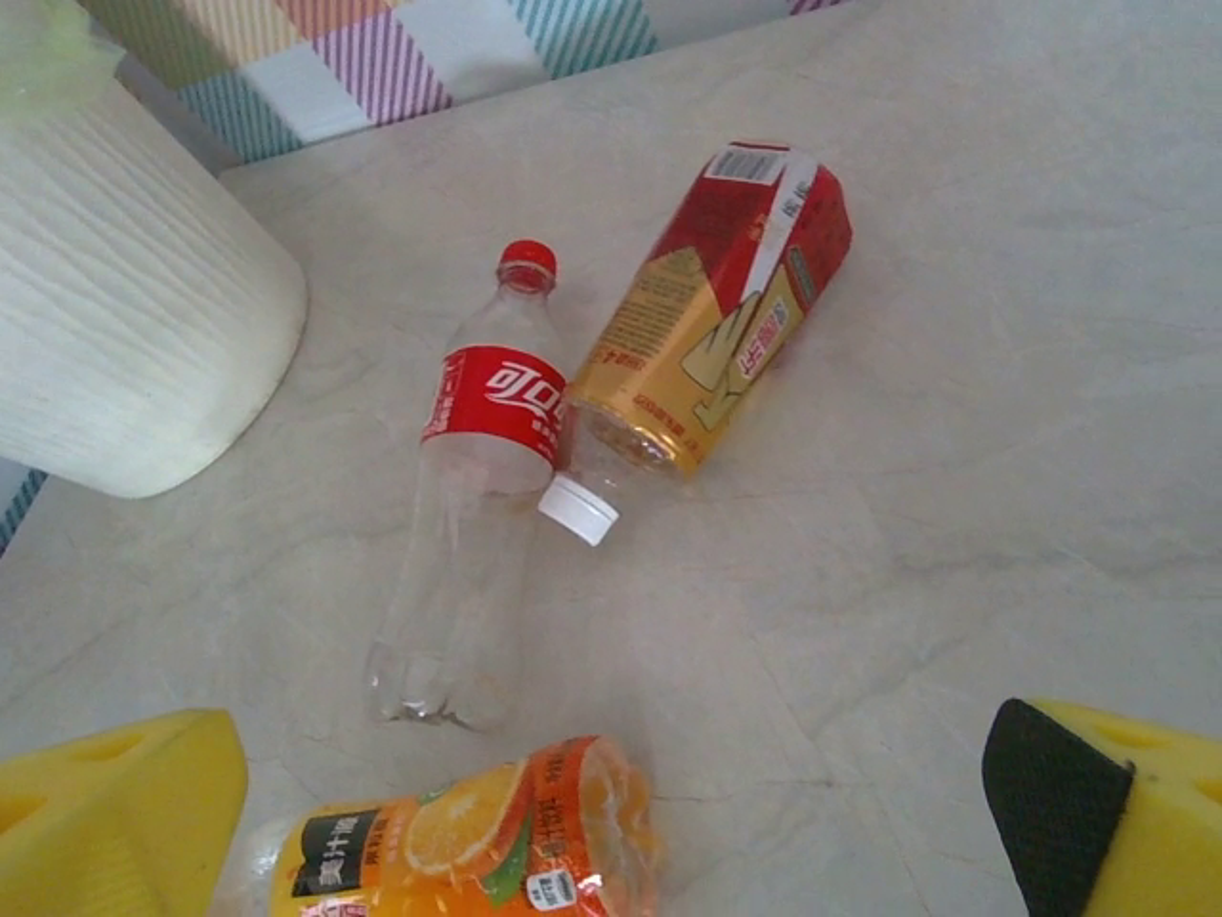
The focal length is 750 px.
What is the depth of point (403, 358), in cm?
46.3
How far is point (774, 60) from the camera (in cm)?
43.8
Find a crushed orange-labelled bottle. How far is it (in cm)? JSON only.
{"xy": [545, 831], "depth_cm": 22.7}
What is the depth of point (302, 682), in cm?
37.9
